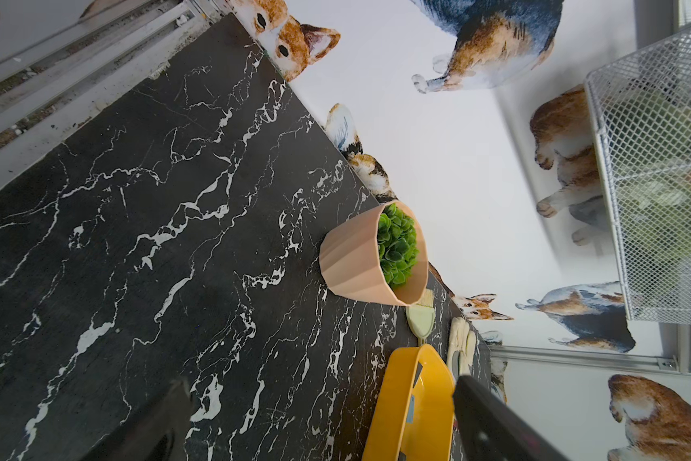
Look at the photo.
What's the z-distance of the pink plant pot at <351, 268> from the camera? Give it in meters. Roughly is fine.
roughly 0.36 m
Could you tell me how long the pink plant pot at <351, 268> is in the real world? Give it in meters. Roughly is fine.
roughly 0.17 m
